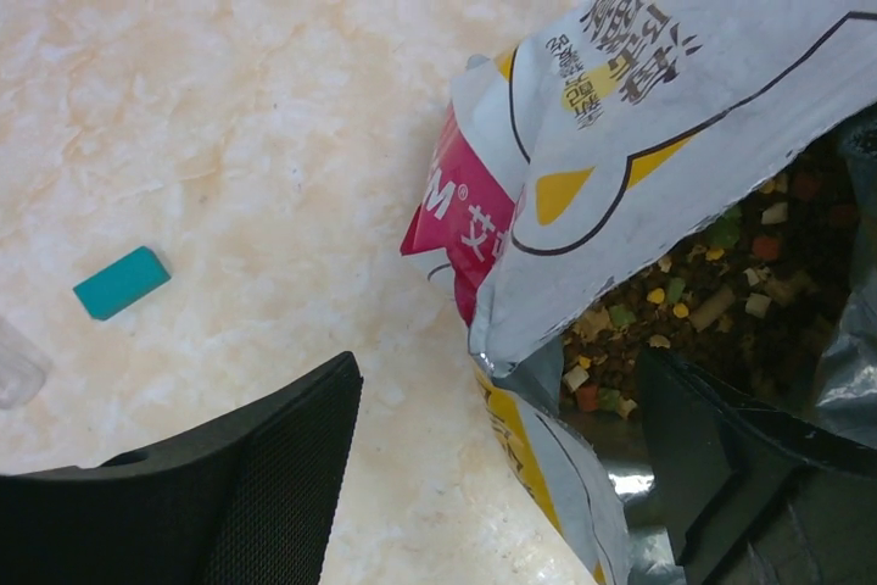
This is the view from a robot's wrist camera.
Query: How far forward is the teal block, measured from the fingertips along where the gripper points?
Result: approx. 0.136 m
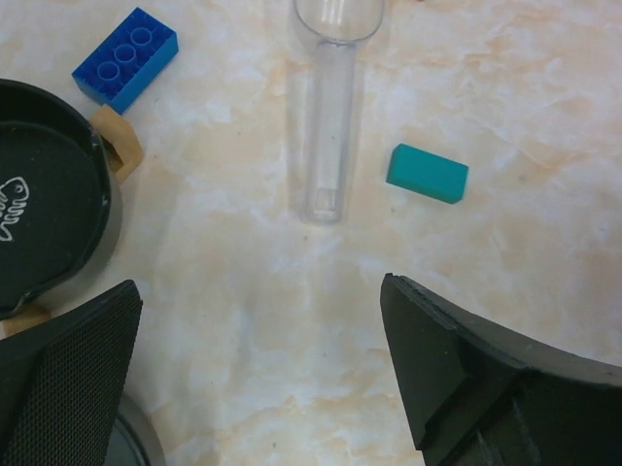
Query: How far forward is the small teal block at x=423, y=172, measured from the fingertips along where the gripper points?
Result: approx. 0.128 m
